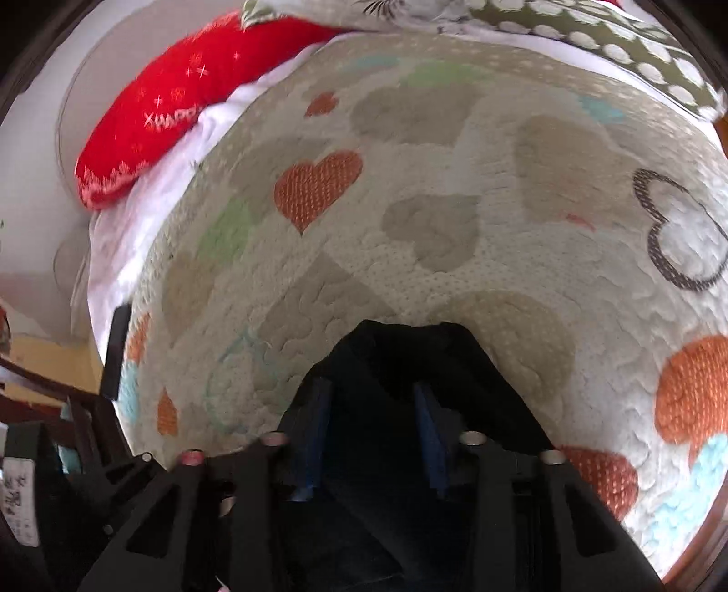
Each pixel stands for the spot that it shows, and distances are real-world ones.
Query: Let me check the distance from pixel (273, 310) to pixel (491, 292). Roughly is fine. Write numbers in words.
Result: fifteen centimetres
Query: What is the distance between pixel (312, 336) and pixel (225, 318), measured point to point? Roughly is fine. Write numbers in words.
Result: ten centimetres
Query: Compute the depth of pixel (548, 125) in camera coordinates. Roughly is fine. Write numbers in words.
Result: sixteen centimetres
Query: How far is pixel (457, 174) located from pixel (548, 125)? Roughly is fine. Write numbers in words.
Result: ten centimetres
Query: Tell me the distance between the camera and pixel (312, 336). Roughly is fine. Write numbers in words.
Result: nineteen centimetres
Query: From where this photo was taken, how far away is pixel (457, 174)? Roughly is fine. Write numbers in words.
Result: eighteen centimetres
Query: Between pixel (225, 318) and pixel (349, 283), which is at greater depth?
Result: pixel (225, 318)
